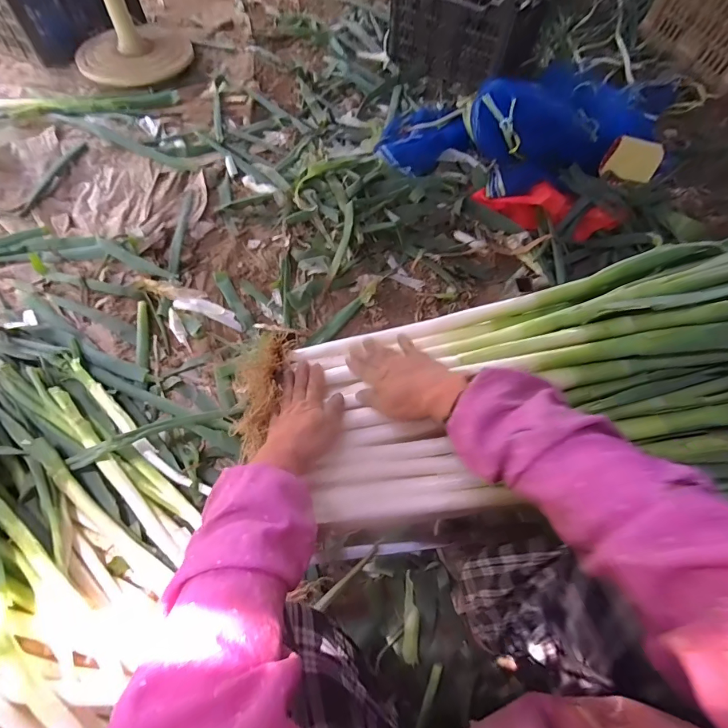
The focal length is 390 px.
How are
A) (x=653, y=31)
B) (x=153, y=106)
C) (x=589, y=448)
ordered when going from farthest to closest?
(x=653, y=31) > (x=153, y=106) > (x=589, y=448)

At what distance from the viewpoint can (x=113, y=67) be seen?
4.342 ft

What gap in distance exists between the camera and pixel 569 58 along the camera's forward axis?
1441 millimetres

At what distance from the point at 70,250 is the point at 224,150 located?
0.523m

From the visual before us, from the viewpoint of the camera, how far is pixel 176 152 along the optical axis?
3.892ft

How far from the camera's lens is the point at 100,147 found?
1.160 m

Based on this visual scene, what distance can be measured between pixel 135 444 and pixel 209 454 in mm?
142

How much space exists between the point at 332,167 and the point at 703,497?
112.2 cm

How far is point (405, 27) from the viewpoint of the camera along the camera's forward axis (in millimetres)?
1353

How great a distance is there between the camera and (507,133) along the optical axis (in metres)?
1.105

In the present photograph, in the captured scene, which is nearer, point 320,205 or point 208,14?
point 320,205

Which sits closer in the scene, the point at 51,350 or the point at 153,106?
the point at 51,350

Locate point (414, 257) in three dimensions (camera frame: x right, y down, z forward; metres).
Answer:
(0.137, -0.291, 1.057)

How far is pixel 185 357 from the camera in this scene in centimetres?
90.8

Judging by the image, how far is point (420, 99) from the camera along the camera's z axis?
52.87 inches

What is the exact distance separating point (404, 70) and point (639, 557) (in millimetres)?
1719

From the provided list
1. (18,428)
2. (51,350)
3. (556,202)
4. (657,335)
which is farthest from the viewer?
(556,202)

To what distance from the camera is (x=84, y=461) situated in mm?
743

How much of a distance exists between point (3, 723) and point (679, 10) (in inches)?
101.18

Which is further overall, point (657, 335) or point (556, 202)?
point (556, 202)

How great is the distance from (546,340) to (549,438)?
205mm

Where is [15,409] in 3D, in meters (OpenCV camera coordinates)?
(-0.707, 0.092, 0.782)

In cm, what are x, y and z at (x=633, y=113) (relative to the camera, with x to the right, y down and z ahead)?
(87.8, -81.5, 125.6)
